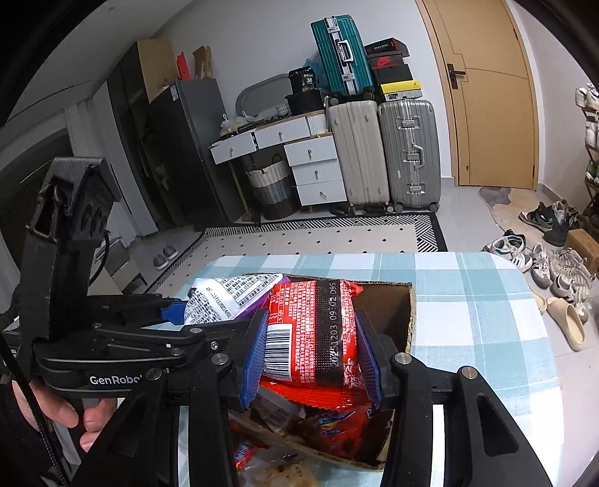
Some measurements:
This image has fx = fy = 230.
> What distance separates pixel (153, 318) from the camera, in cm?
13.9 cm
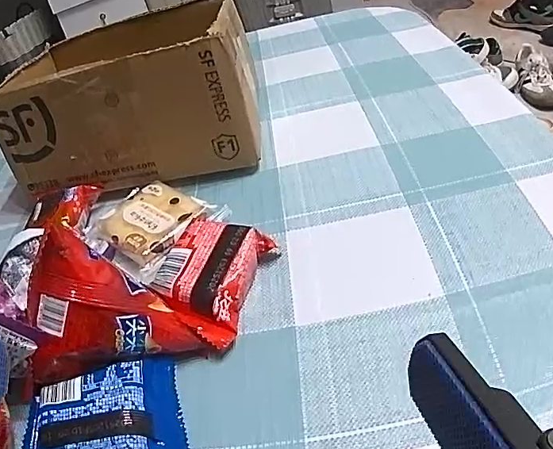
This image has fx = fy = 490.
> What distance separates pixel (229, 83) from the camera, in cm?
30.8 cm
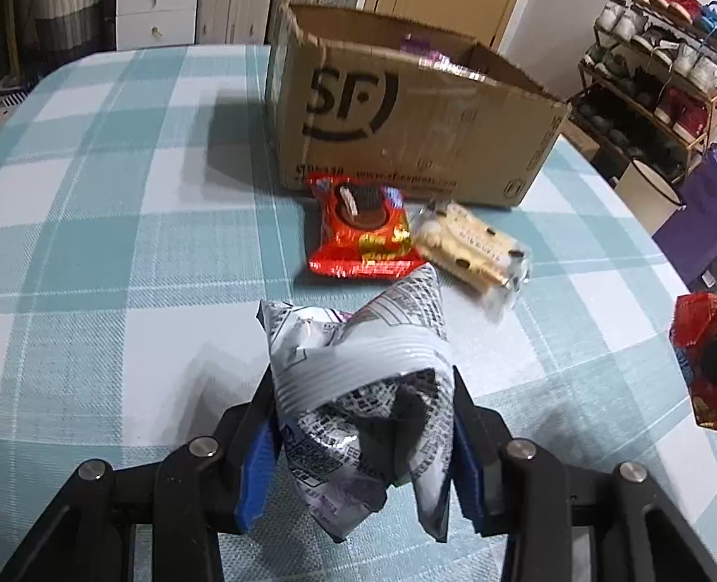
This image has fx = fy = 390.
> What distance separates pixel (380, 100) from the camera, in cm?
21.0 cm
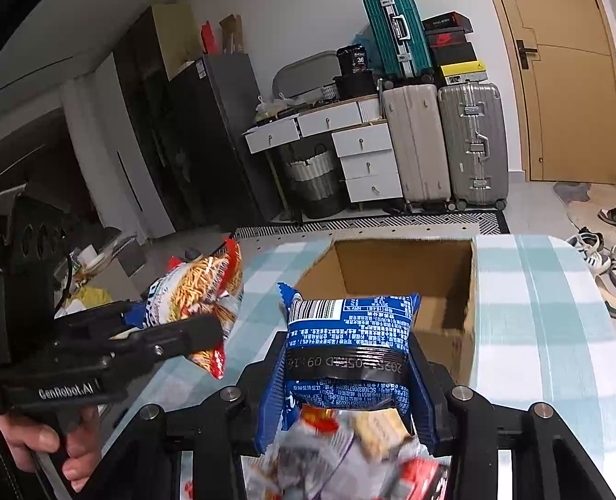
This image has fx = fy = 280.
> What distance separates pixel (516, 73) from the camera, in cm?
123.5 cm
